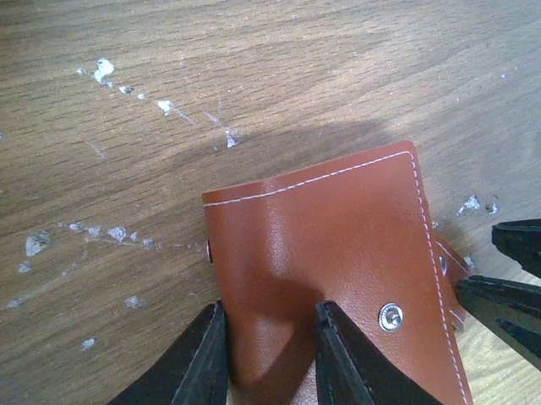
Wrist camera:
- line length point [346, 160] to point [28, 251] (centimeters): 8.8
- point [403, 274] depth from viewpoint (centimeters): 10.0
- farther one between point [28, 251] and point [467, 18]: point [467, 18]
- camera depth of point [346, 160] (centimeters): 9.4
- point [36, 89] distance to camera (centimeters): 8.6
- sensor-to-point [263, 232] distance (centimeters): 8.3
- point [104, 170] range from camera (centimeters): 9.1
